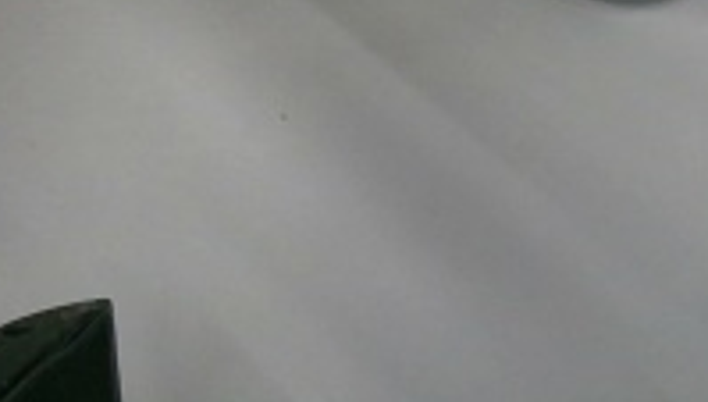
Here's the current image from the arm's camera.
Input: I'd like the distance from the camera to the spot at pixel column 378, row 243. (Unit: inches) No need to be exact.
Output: 5 inches
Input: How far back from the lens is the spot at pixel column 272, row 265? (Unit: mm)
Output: 128 millimeters
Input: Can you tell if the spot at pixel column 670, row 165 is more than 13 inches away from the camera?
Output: no
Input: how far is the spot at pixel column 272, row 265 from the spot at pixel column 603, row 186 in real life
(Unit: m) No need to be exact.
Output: 0.06 meters
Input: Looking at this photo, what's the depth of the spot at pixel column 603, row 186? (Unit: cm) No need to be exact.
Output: 13 centimeters
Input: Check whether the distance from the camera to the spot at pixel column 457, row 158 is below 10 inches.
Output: yes
